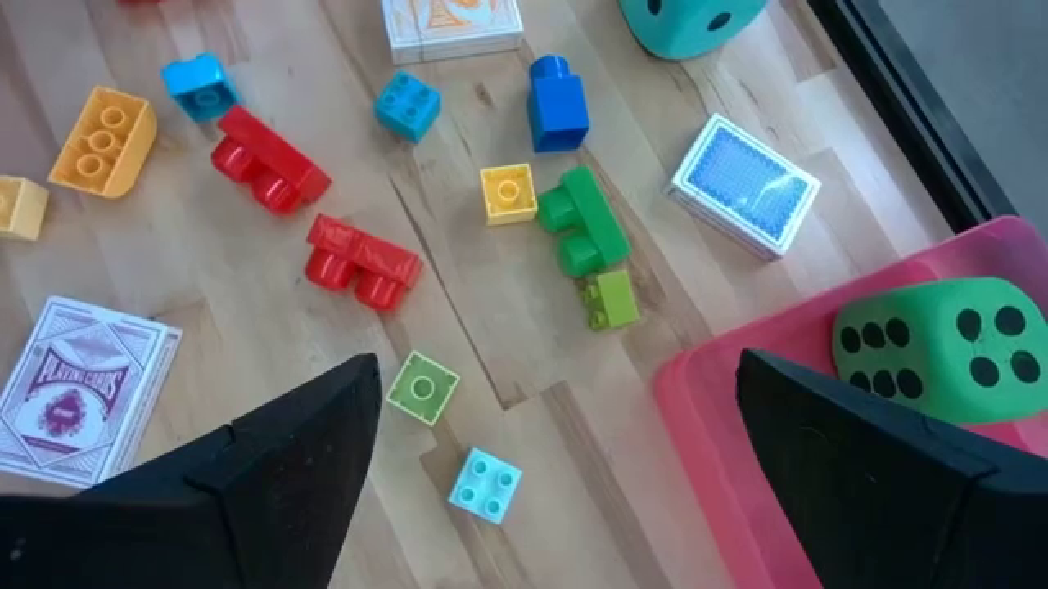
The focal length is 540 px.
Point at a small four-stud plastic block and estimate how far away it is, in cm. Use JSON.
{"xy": [488, 476], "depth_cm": 30.2}
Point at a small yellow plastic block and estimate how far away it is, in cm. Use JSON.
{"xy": [103, 154], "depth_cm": 31.0}
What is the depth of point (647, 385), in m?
0.344
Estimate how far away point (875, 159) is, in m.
0.400
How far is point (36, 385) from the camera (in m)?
0.283
